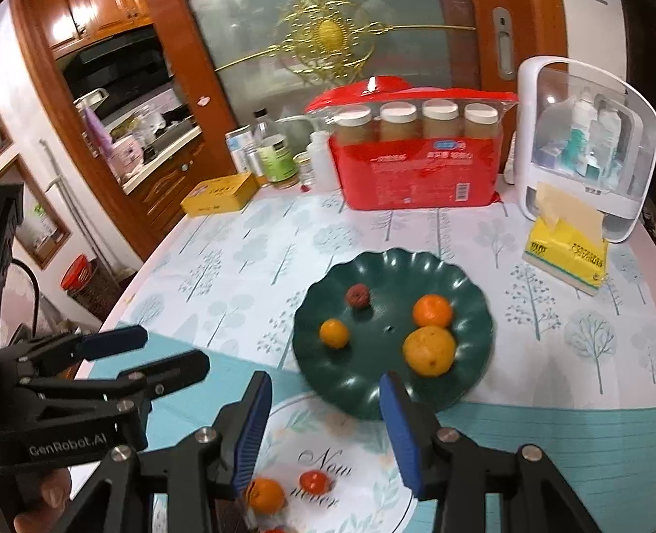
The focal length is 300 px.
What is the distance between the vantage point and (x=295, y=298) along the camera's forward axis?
1.382 ft

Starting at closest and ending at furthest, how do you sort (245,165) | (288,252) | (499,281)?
(499,281), (288,252), (245,165)

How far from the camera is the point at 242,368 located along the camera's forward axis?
14.01 inches

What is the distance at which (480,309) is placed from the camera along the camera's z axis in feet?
1.027

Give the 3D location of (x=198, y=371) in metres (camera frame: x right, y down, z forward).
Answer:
(-0.069, 0.054, 0.138)

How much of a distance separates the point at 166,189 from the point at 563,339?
169.4cm

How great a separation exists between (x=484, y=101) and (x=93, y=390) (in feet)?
1.713

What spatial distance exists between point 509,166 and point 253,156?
57.6 centimetres

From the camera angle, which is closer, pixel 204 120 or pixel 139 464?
pixel 139 464

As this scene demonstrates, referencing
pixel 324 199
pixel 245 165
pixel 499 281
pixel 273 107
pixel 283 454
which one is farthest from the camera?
pixel 245 165

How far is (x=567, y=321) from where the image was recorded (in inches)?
11.37

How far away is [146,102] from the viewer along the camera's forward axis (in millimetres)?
1603

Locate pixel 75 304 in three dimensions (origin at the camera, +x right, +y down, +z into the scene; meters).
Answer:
(-1.331, 0.151, 1.126)

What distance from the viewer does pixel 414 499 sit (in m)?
0.206

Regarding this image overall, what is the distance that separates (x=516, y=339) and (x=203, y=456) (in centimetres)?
35.4

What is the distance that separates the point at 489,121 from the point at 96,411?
51.1 cm

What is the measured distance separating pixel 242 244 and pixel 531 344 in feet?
1.658

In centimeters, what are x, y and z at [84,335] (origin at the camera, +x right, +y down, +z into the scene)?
(-16.6, 4.1, 14.6)

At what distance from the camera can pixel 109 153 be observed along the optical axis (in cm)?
101.0

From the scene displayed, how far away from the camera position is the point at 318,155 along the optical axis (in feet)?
1.843

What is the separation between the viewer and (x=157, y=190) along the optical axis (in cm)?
133.6

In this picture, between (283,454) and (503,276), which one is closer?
(283,454)

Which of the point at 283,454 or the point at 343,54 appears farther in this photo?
the point at 343,54
